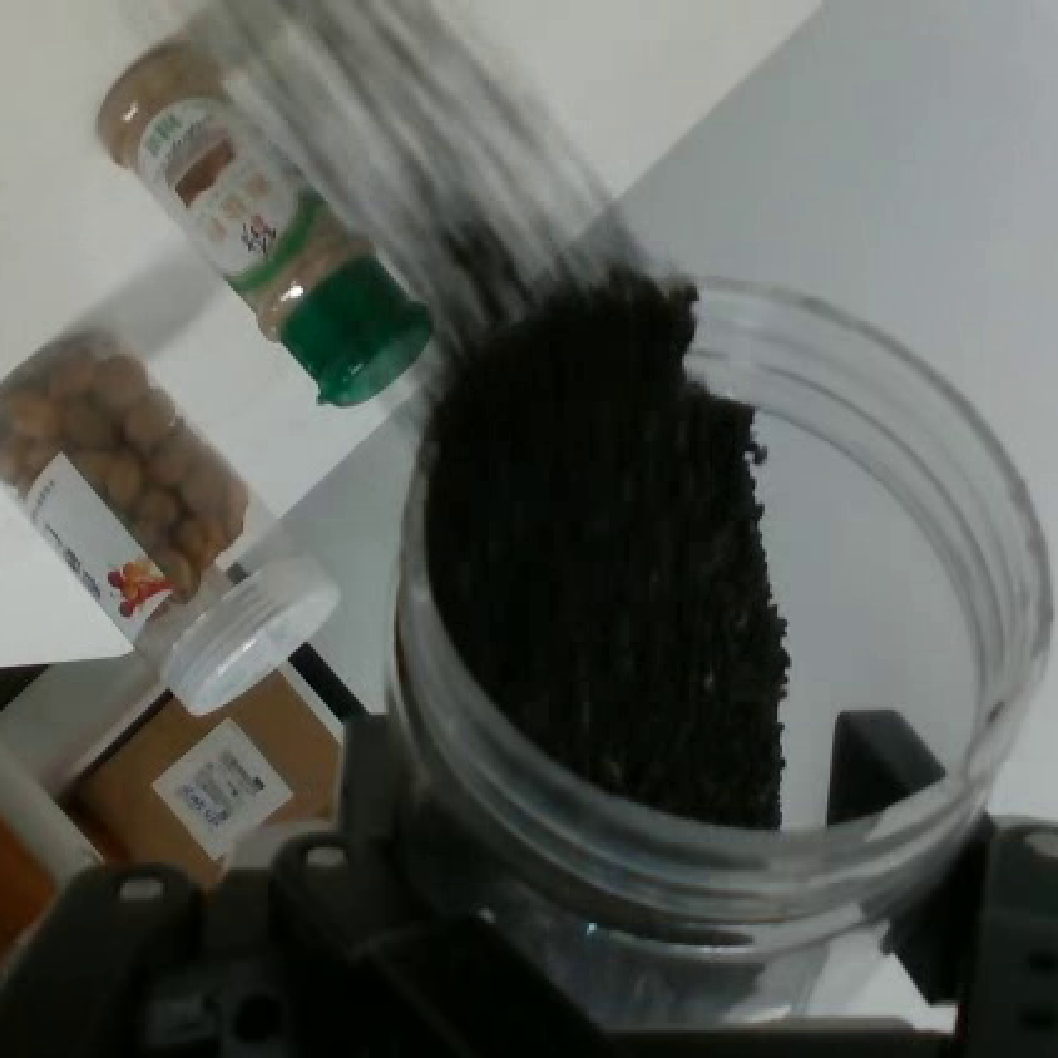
Set the gripper width for the green-capped spice bottle: how wide is it?
Around 0.031 m
How long is the green-capped spice bottle at its longest point?
Around 0.106 m
